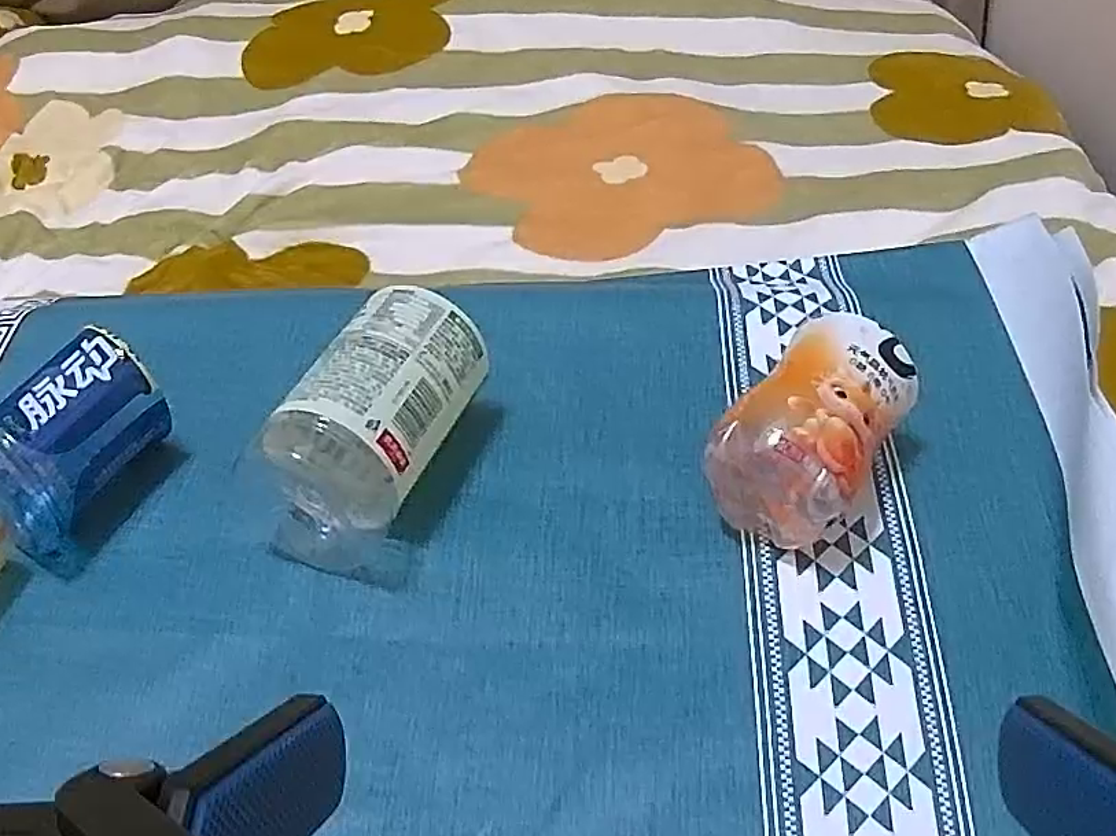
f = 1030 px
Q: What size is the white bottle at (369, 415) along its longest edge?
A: 12.1 centimetres
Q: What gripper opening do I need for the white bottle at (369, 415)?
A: 5.8 centimetres
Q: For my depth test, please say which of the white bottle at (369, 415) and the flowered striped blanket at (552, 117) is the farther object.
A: the flowered striped blanket
